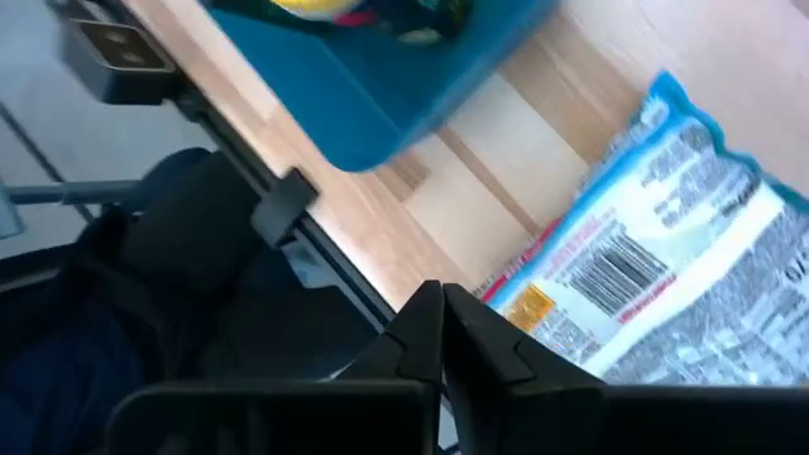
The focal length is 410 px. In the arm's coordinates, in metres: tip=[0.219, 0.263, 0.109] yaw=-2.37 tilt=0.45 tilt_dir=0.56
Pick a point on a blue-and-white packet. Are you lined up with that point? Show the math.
Blue-and-white packet: pixel (670, 286)
Where the gripper would land: (524, 211)
Error right in the image ≈ 0.062 m
Error up in the image ≈ -0.014 m
Image right, in the arm's axes = (cos(yaw), sin(yaw)) = (cos(-2.37), sin(-2.37)) = (-0.717, -0.697)
Image up, in the arm's axes = (-sin(yaw), cos(yaw)) = (0.697, -0.717)
Move = error right * image right + error up * image up = 0.062 * (-0.717, -0.697) + (-0.014) * (0.697, -0.717) = (-0.054, -0.033) m
Target = tip + move = (0.219, 0.263) + (-0.054, -0.033) = (0.165, 0.230) m
Length of the move = sqrt((-0.054)^2 + (-0.033)^2) = 0.063 m
Lined up (within 0.02 m)? 0.063 >= 0.02, so no
